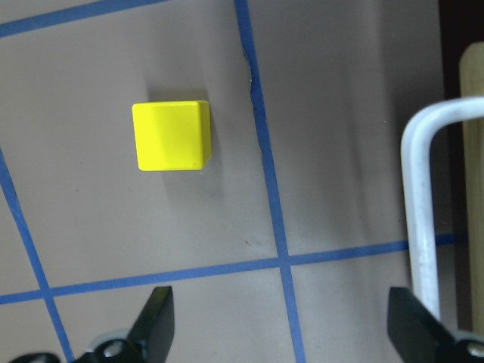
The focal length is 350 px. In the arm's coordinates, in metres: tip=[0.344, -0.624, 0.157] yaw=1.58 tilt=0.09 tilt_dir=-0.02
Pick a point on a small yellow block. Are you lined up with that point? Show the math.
Small yellow block: at (172, 130)
Where the gripper would land: (265, 170)
Gap right in the image ≈ -0.069 m
Gap up in the image ≈ 0.045 m
Image right, in the arm's axes = (cos(yaw), sin(yaw)) = (cos(1.58), sin(1.58)) = (-0.009, 1.000)
Image up, in the arm's axes = (-sin(yaw), cos(yaw)) = (-1.000, -0.009)
Move = gap right · image right + gap up · image up = -0.069 · (-0.009, 1.000) + 0.045 · (-1.000, -0.009) = (-0.044, -0.069) m
New position = tip + move = (0.344, -0.624) + (-0.044, -0.069) = (0.300, -0.693) m
Distance to move = √((-0.044)² + (-0.069)²) = 0.082 m
Lined up (within 0.02 m)? 0.082 ≥ 0.02, so no
